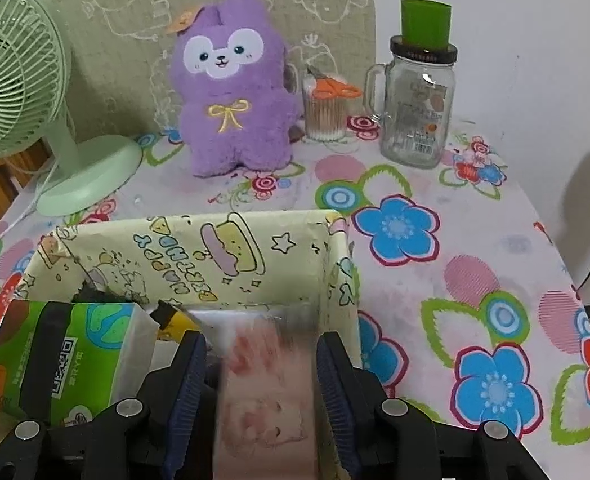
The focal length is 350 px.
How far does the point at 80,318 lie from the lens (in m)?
0.11

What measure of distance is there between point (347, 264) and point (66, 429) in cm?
13.4

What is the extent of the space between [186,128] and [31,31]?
205 mm

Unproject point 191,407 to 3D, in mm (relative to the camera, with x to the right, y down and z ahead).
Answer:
(-28, 46, 84)

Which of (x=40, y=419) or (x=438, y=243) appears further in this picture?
(x=438, y=243)

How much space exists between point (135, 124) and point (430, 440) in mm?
551

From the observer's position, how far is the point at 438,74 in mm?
299

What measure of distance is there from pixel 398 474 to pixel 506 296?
253 millimetres

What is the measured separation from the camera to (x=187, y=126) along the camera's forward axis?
0.36m

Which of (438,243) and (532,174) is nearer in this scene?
(438,243)

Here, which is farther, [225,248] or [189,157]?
[189,157]

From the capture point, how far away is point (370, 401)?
0.08 metres

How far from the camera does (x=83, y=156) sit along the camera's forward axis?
41.6cm

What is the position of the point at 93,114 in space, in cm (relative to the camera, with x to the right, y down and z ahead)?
(-31.7, -20.6, 46.1)

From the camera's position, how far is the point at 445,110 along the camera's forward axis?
0.33 meters

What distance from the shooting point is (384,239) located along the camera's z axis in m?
0.30

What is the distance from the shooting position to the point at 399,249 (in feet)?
0.97
